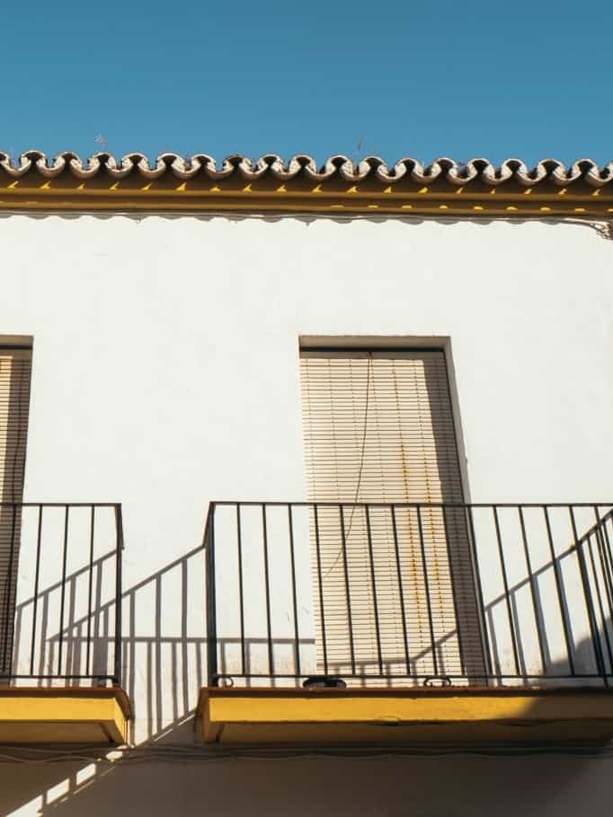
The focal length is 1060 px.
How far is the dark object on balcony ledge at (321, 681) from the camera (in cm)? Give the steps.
Opposite edges: (301, 683), (346, 683)
Real size: about 23.3 cm
Apparent size = 346 - 301 = 45 px
Depth = focal length * real size / apparent size = 1060 * 23.3 / 45 = 548.8 cm
